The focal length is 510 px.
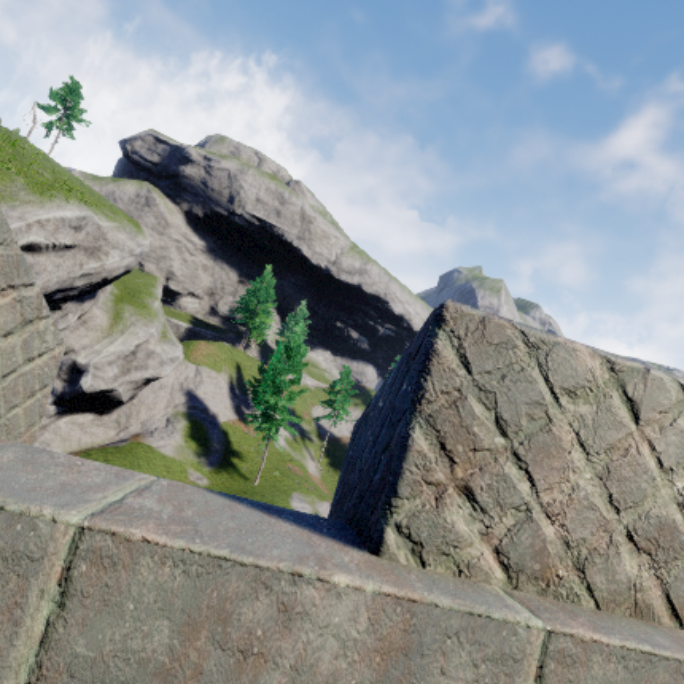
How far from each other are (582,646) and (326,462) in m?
68.8

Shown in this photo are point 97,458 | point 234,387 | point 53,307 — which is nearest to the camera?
point 53,307

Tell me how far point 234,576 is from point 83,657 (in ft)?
1.34

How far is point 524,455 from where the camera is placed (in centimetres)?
186

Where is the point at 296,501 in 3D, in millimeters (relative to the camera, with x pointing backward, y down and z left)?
(-48773, 15761, 4315)

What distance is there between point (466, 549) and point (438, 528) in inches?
5.3

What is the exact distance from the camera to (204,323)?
74978mm

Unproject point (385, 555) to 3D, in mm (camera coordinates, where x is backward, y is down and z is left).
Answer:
(-1740, 765, -158)

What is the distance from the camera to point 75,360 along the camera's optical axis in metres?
42.9

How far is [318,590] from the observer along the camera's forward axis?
4.45ft

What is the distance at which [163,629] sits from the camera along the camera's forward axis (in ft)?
4.25

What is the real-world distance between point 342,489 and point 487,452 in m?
1.08

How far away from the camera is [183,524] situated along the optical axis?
60.3 inches

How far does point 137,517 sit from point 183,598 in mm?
290

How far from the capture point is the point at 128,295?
52469 mm

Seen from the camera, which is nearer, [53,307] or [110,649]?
[110,649]

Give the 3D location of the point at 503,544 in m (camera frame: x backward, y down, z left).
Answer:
(-1.80, 0.76, -0.60)

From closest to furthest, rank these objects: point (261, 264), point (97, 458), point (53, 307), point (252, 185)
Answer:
point (53, 307), point (97, 458), point (252, 185), point (261, 264)

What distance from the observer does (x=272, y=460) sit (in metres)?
57.7

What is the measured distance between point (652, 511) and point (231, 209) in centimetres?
7542

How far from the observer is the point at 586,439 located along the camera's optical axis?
6.23 ft

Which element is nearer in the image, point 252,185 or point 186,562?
point 186,562

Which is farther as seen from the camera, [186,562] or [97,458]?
[97,458]
